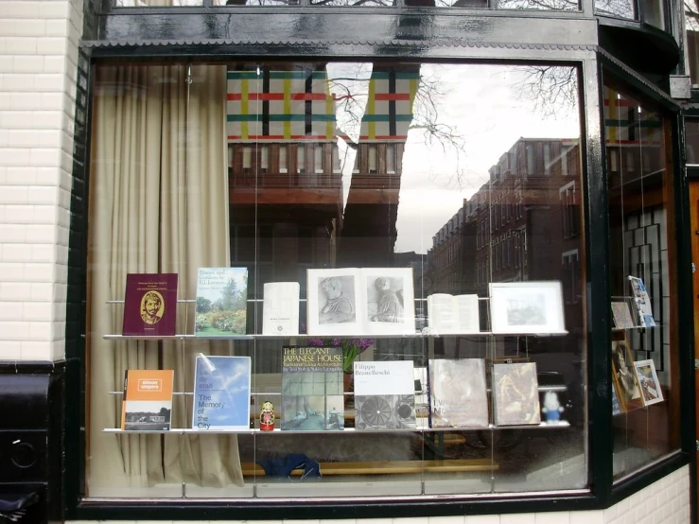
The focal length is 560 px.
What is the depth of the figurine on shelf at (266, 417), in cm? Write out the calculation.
Edges: (268, 401), (266, 431)
Physical size ≈ 17.2 cm
Size in the image = √((268 - 266)² + (431 - 401)²) = 30 px
Depth = focal length · physical size / size in the image = 560 · 17.2 / 30 = 321.1 cm
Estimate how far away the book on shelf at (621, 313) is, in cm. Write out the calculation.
Edges: (618, 301), (625, 329)
Physical size ≈ 19.0 cm
Size in the image = √((625 - 618)² + (329 - 301)²) = 29 px
Depth = focal length · physical size / size in the image = 560 · 19.0 / 29 = 366.9 cm
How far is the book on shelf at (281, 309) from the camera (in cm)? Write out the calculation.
Edges: (281, 282), (281, 336)
Physical size ≈ 32.1 cm
Size in the image = 336 - 282 = 54 px
Depth = focal length · physical size / size in the image = 560 · 32.1 / 54 = 332.9 cm
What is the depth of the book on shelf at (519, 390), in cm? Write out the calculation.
Edges: (516, 363), (516, 425)
Physical size ≈ 37.0 cm
Size in the image = 425 - 363 = 62 px
Depth = focal length · physical size / size in the image = 560 · 37.0 / 62 = 334.2 cm
